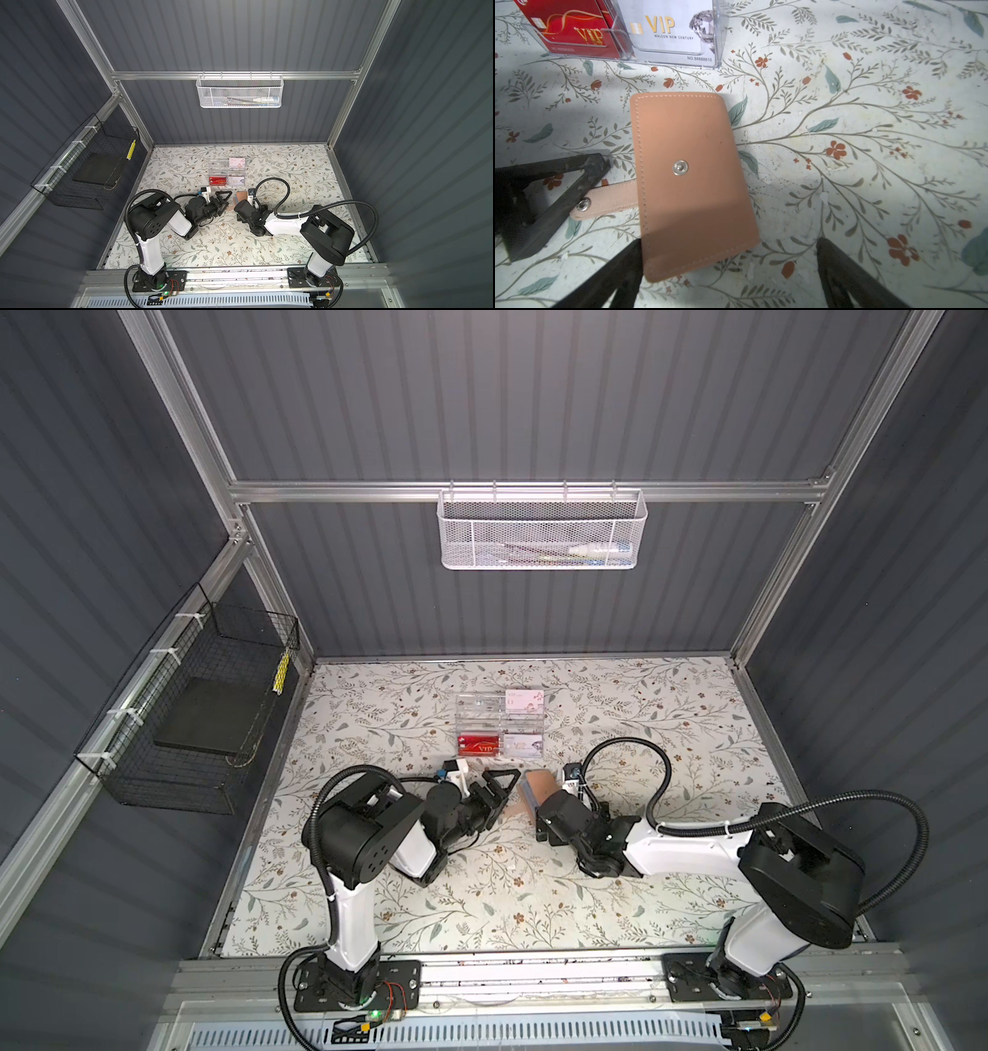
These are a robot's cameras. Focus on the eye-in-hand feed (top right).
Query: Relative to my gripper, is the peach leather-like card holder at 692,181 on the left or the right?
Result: Left, no doubt.
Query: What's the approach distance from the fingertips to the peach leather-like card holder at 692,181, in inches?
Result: I'd say 1.0 in.
